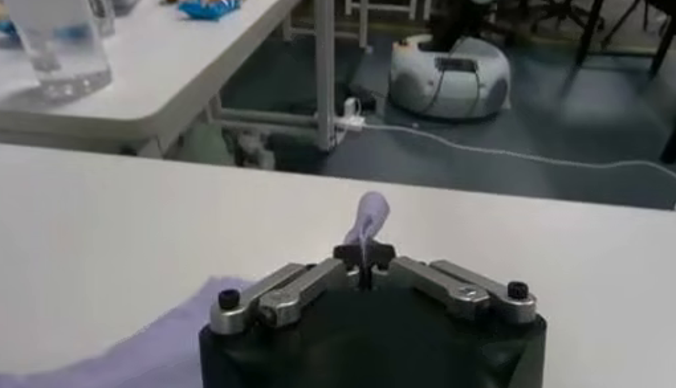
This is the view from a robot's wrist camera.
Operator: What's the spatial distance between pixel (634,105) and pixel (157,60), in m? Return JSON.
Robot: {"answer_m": 2.437}
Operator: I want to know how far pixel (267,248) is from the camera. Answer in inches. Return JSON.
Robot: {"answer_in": 11.8}
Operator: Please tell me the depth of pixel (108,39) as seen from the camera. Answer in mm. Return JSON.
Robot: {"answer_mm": 619}
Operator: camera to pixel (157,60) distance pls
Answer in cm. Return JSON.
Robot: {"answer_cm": 55.8}
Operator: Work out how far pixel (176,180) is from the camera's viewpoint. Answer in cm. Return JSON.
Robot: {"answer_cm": 35.9}
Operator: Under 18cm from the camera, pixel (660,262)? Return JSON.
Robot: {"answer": false}
